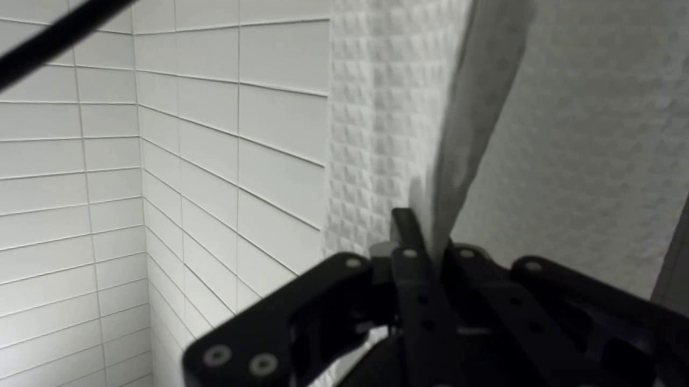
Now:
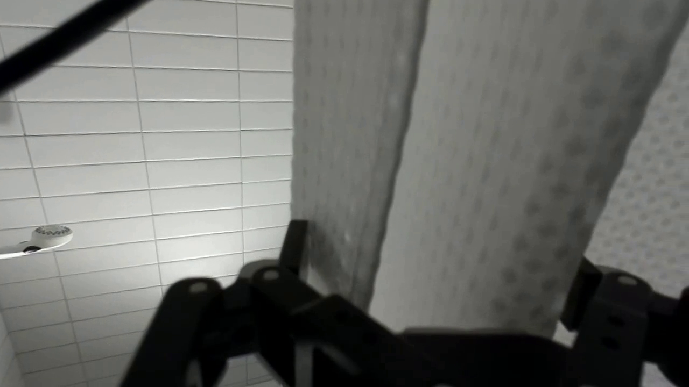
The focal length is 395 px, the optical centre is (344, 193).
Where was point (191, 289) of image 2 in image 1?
on the gripper
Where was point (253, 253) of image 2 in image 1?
[0, 383]
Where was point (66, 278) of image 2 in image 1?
out of view
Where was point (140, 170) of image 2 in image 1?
out of view
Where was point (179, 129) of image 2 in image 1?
out of view
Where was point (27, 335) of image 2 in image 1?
out of view
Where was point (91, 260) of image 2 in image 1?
out of view
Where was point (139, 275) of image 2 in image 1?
out of view
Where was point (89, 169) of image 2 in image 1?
out of view
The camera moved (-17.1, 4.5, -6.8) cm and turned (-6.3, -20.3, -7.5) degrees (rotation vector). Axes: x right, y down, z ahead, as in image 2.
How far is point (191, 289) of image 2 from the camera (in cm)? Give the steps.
Match in image 1: it moves with the camera, so can't triangulate
Depth by eye ≈ 10.2 cm
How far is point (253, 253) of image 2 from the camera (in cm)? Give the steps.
Match in image 1: (0, 383)
Lens distortion: small
With the camera's turn undone = (0, 383) rotated by (6.3, 20.3, 7.5) degrees = (188, 273)
Shift in x = 188 - 253 = -65 px
Pixels from centre = 188 - 344 = -156 px
Depth = (focal length × move right - pixels from centre × move ahead) / shift = (395 × (-17.1) - (-156) × (-6.8)) / (-65) = (-6754.5 - 1060.8) / (-65) = -7815.3 / (-65) = 120.2 cm
